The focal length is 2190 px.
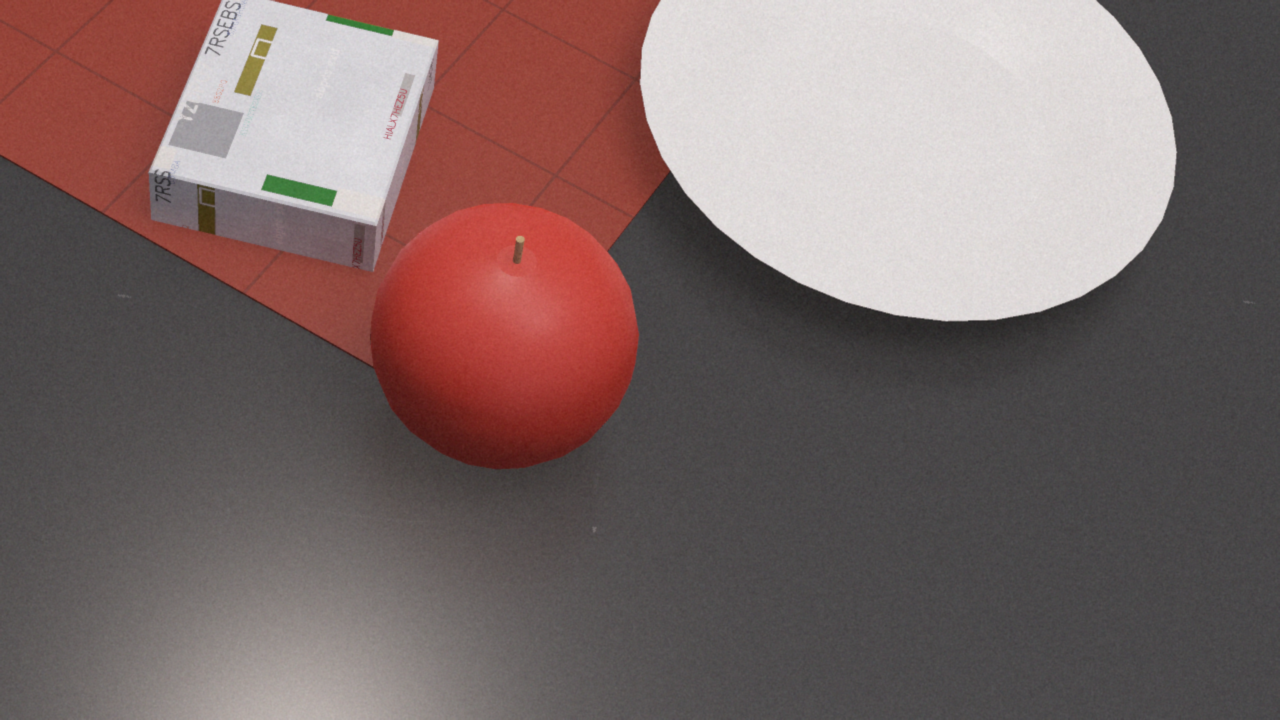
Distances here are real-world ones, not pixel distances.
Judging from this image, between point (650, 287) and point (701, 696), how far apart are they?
0.500 feet

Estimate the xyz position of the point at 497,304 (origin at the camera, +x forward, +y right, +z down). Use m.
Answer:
(0.633, -0.041, -0.016)

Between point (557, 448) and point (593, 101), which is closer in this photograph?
point (557, 448)

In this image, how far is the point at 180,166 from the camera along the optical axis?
70.6 centimetres

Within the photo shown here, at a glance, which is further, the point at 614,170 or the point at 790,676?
the point at 614,170

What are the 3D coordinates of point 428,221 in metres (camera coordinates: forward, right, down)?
(0.741, -0.071, -0.047)

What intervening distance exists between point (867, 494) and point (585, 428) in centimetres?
10.4

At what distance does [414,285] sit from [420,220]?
0.101 meters

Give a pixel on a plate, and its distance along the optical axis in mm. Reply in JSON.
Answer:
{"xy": [916, 144], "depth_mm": 789}

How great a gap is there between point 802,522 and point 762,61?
0.633 ft

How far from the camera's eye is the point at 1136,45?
81.4 centimetres

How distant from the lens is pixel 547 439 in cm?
64.9

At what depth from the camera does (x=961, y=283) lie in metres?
0.742

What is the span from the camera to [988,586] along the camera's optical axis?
0.690 meters

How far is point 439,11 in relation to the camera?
0.798 m

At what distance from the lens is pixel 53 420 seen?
676 millimetres

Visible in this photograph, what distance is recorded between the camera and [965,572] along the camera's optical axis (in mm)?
692

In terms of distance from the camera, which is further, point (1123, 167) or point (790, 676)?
point (1123, 167)
